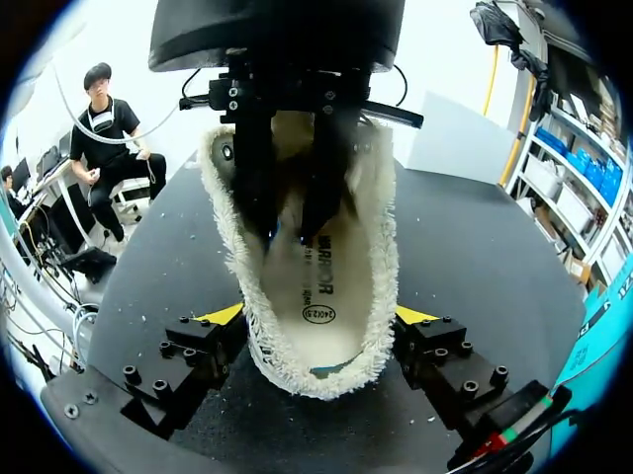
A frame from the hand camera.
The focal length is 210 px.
What is the Euclidean distance between the point at (377, 276) and the point at (440, 323)?
1) 0.02 metres
2) 0.04 metres
=> 2
Distance between the point at (312, 381) and the point at (225, 101) please
1) 0.26 metres
2) 0.13 metres
=> 2
Q: distance between the point at (256, 198) and the point at (415, 252)?
1) 0.34 metres
2) 0.14 metres
3) 0.22 metres
=> 2
Find the depth of the point at (225, 101).
1) 0.03 metres
2) 0.02 metres
3) 0.08 metres
4) 0.05 metres
=> 3
What depth does the camera see the point at (493, 245) at?
1) 0.40 metres
2) 0.19 metres
3) 1.69 metres
4) 0.82 metres
=> 2
Which of the point at (415, 252) and the point at (440, 323) is at the greater distance from the camera?
1) the point at (415, 252)
2) the point at (440, 323)
=> 1
How much distance separates the camera from the point at (377, 276)?
1) 0.09 metres
2) 0.20 metres
=> 1
